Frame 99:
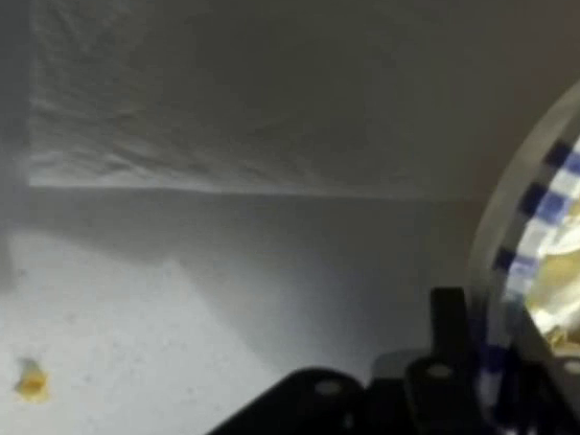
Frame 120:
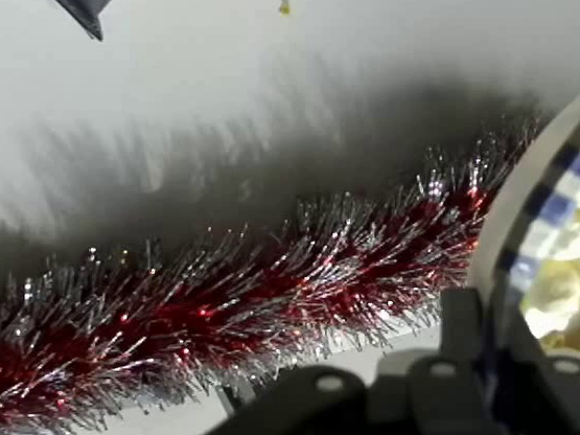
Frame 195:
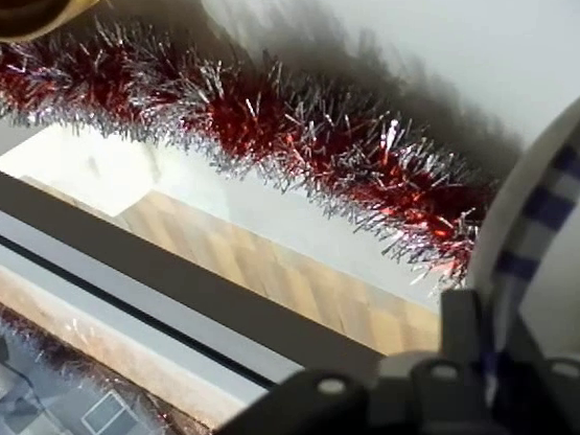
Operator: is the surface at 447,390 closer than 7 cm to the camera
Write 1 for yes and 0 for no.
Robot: 0
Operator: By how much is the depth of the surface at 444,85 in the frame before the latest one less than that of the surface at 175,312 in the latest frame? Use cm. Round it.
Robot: 32 cm
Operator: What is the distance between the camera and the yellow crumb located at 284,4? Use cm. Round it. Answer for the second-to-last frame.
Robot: about 34 cm
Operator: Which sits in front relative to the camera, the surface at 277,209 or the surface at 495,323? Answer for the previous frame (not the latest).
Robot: the surface at 495,323
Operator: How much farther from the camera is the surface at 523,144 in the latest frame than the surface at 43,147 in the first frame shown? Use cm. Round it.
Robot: 30 cm
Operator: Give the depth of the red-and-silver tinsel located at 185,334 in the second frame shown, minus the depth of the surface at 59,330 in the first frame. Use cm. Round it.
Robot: 22 cm
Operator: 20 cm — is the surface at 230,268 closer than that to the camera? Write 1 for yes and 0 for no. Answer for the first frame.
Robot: 1
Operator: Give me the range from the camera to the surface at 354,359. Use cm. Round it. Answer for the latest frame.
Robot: about 62 cm
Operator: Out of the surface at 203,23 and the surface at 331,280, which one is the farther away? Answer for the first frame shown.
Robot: the surface at 331,280
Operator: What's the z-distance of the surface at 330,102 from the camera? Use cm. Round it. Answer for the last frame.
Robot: about 48 cm
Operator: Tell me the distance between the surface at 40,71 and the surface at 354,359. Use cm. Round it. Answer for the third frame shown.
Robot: about 33 cm
